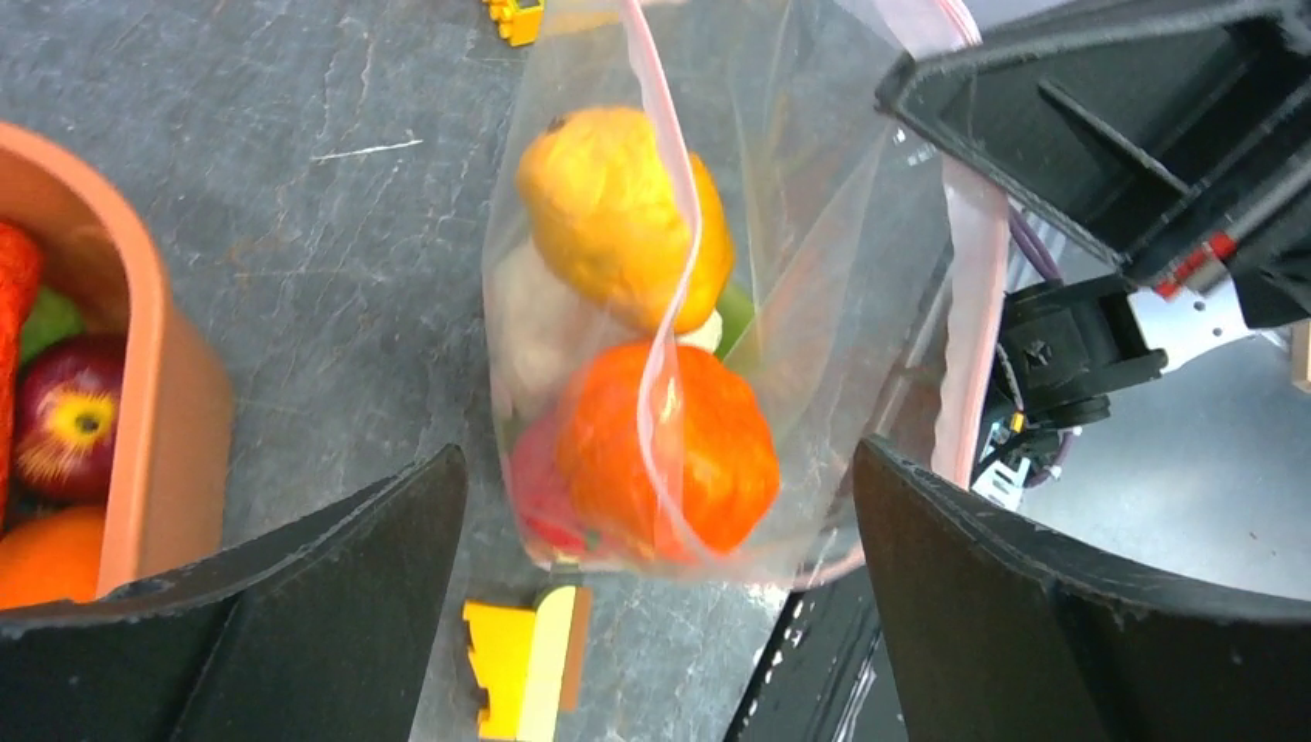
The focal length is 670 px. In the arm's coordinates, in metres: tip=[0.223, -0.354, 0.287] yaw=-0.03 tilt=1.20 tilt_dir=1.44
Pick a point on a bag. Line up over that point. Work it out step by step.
Bag: at (653, 364)
Where the gripper would land: (603, 493)
Gap right in the image ~ 0.003 m
Gap up in the image ~ 0.027 m
Image right, in the arm's axes = (cos(yaw), sin(yaw)) = (cos(-0.03), sin(-0.03)) = (1.000, -0.030)
Image up, in the arm's axes = (-sin(yaw), cos(yaw)) = (0.030, 1.000)
Move = gap right * image right + gap up * image up = 0.003 * (1.000, -0.030) + 0.027 * (0.030, 1.000) = (0.004, 0.027) m
Goal = tip + move = (0.223, -0.354) + (0.004, 0.027) = (0.227, -0.327) m
Length of the move = sqrt(0.004**2 + 0.027**2) = 0.027 m
Lined up before moving (within 0.02 m)? 0.027 >= 0.02, so no
